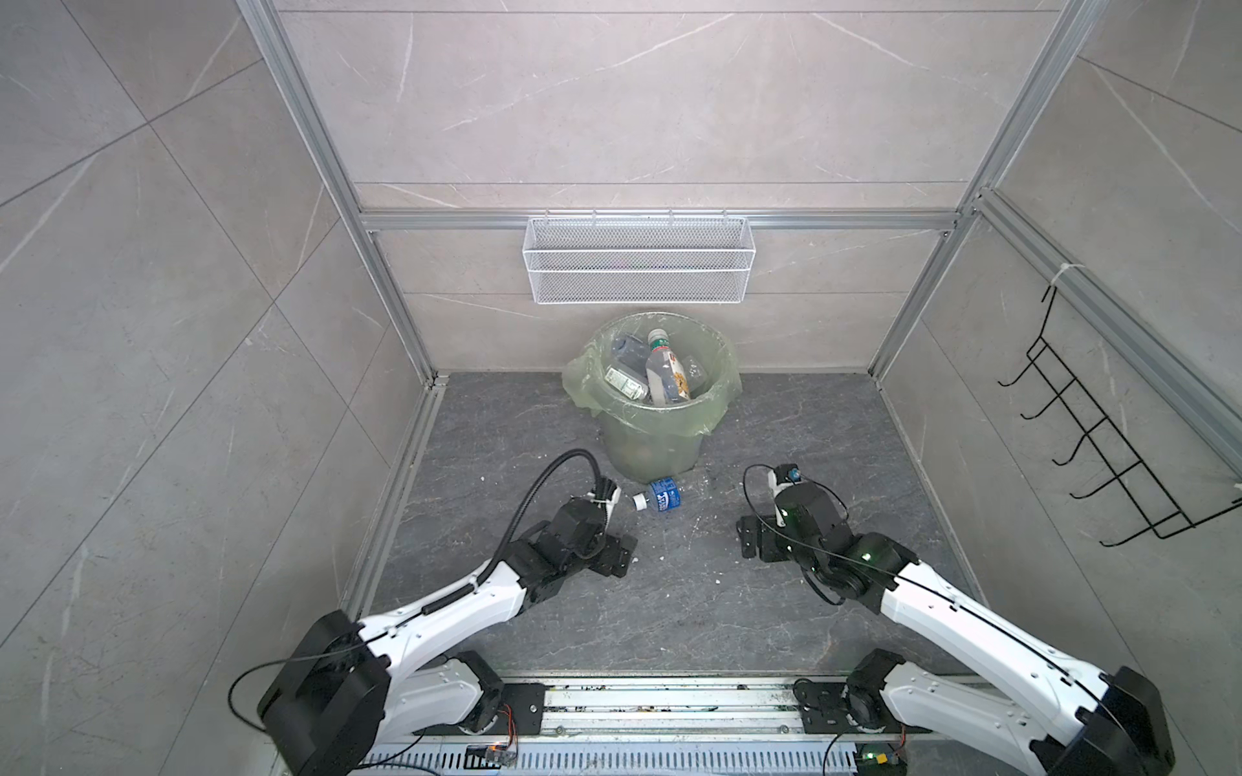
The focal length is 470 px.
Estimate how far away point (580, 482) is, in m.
1.02
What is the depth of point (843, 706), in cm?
75.1
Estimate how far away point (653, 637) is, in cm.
82.4
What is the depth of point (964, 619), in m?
0.49
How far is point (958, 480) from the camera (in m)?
0.99
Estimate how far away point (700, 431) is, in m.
0.88
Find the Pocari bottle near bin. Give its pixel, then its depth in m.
(665, 495), 0.938 m
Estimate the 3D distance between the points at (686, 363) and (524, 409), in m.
0.44
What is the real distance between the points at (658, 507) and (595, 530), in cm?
29.5
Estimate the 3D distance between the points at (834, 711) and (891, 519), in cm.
40.3
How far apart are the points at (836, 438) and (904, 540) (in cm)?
26.3
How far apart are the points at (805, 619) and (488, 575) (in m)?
0.59
